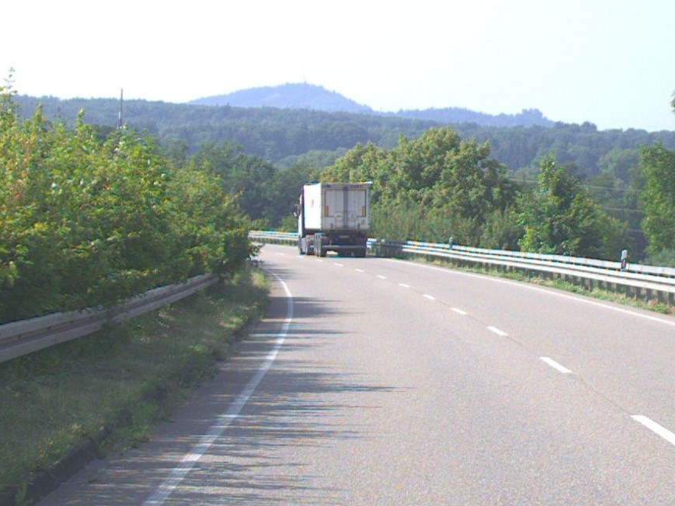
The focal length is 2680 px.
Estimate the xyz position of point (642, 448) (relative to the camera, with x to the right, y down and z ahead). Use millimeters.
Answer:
(2339, 1492, 20481)

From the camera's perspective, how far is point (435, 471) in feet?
60.4

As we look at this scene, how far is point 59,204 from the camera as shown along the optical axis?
23.3 metres

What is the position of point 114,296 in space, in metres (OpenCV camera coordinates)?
(-2.11, 0.41, 25.45)

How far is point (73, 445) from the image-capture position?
57.0 feet

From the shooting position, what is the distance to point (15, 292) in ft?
61.4

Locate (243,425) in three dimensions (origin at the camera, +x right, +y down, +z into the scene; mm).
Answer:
(-800, 1451, 22806)

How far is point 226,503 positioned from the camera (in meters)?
16.1

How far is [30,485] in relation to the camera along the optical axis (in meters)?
15.1

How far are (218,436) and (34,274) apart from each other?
321 cm

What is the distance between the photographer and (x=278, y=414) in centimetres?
2406

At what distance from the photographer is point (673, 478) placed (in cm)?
1794

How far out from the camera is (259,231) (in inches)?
2008

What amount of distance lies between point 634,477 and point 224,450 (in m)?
3.35

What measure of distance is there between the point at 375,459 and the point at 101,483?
107 inches
